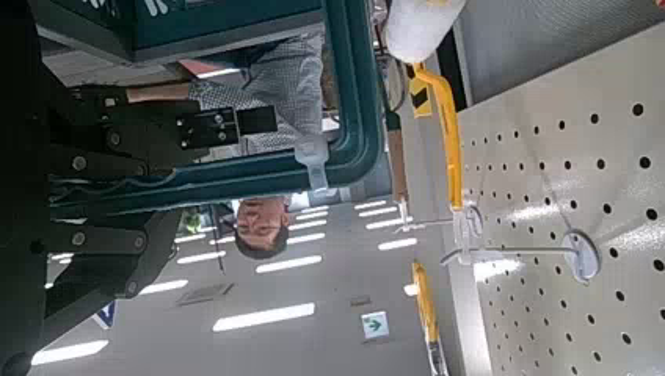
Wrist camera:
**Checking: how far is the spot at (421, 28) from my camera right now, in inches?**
8.3 in

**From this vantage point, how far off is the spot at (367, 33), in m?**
0.089 m

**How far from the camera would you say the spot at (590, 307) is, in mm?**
246 mm

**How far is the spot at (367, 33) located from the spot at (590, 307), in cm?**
26.8 cm

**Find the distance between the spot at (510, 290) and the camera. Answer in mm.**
364 mm

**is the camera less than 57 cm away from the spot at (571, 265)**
yes

